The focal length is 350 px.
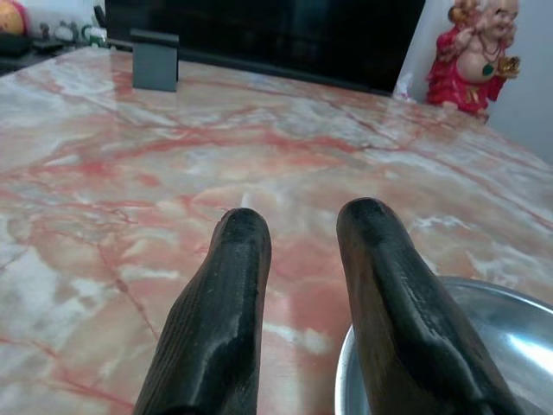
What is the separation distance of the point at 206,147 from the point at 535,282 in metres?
0.341

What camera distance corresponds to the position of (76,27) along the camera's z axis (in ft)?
4.137

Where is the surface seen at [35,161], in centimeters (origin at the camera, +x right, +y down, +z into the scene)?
(-21.9, -4.0, 31.0)

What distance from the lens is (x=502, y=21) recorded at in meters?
1.186

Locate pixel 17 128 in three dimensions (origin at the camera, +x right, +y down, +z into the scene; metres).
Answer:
(-0.269, -0.080, 0.356)

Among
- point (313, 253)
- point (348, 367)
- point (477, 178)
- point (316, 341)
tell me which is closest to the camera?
point (348, 367)

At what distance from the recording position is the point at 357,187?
0.382 metres

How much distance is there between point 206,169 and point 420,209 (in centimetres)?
22.3

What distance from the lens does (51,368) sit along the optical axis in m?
0.165

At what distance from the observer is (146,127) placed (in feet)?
1.360

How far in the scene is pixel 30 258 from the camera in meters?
0.218

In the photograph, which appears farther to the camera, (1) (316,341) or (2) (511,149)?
(2) (511,149)

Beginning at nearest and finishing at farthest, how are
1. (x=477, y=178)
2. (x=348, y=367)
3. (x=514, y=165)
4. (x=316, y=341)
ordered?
1. (x=348, y=367)
2. (x=316, y=341)
3. (x=477, y=178)
4. (x=514, y=165)

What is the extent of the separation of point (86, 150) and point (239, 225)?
12.55 inches

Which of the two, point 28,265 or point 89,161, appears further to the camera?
point 89,161

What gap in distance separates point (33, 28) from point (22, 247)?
1434 millimetres

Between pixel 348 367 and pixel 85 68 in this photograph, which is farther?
pixel 85 68

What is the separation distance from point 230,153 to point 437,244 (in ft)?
0.765

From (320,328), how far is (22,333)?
0.525 feet

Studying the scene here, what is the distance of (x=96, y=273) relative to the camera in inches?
8.56

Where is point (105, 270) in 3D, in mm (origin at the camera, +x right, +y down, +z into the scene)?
(-111, 40, 221)

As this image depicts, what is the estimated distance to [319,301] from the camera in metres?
0.233

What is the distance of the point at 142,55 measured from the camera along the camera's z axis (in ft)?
1.719
